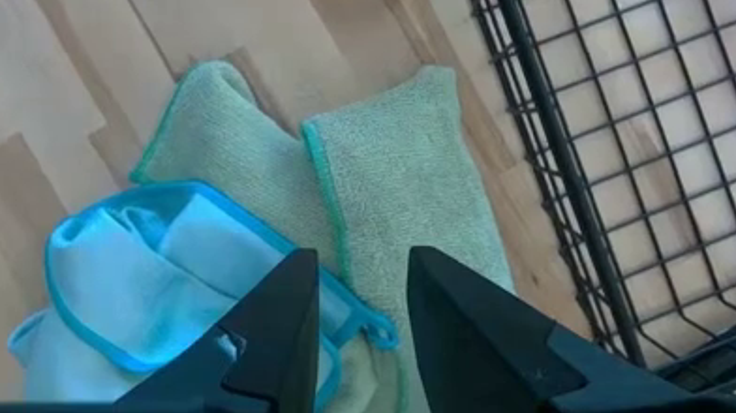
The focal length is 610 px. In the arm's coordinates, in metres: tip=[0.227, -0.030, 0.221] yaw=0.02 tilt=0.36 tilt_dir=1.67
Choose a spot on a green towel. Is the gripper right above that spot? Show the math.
Green towel: pixel (402, 190)
Where the gripper would land: (354, 218)
Error right in the picture ≈ 0.022 m
Error up in the picture ≈ 0.013 m
Picture right, in the arm's axes = (cos(yaw), sin(yaw)) = (cos(0.02), sin(0.02)) = (1.000, 0.020)
Picture up, in the arm's axes = (-sin(yaw), cos(yaw)) = (-0.020, 1.000)
Move = error right × picture right + error up × picture up = 0.022 × (1.000, 0.020) + 0.013 × (-0.020, 1.000) = (0.022, 0.013) m
New position = tip + move = (0.227, -0.030) + (0.022, 0.013) = (0.249, -0.017) m
Length of the move = √(0.022² + 0.013²) = 0.026 m
Lined up (within 0.02 m)? 0.026 ≥ 0.02, so no
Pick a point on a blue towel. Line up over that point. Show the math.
Blue towel: pixel (158, 278)
Where the gripper would land: (354, 218)
Error right in the picture ≈ -0.092 m
Error up in the picture ≈ -0.028 m
Picture right, in the arm's axes = (cos(yaw), sin(yaw)) = (cos(0.02), sin(0.02)) = (1.000, 0.020)
Picture up, in the arm's axes = (-sin(yaw), cos(yaw)) = (-0.020, 1.000)
Move = error right × picture right + error up × picture up = -0.092 × (1.000, 0.020) + (-0.028) × (-0.020, 1.000) = (-0.091, -0.030) m
New position = tip + move = (0.227, -0.030) + (-0.091, -0.030) = (0.136, -0.060) m
Length of the move = √((-0.091)² + (-0.030)²) = 0.096 m
Lined up to begin with (within 0.02 m)? 0.096 ≥ 0.02, so no
